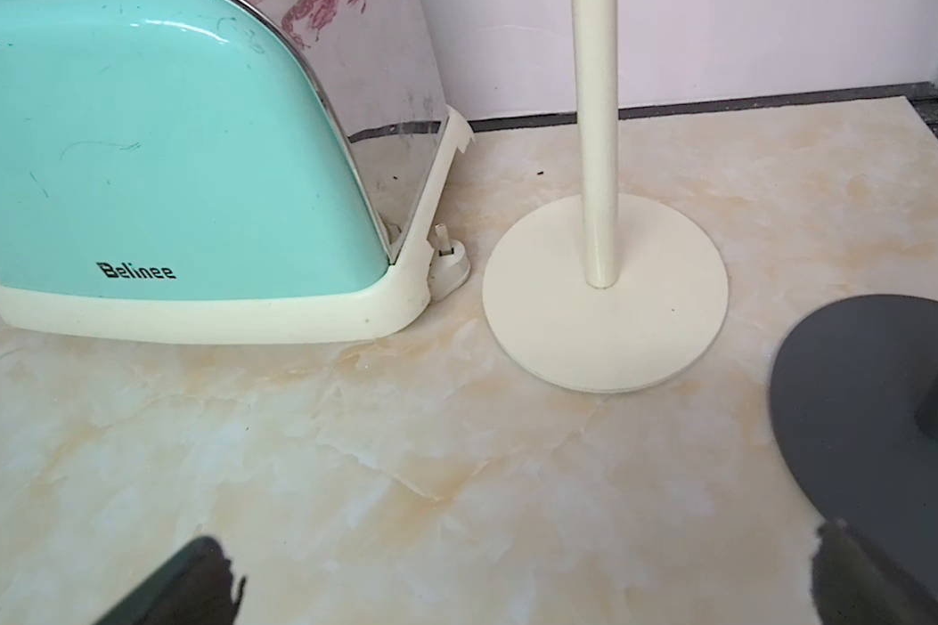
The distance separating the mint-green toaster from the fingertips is 9.2 in.
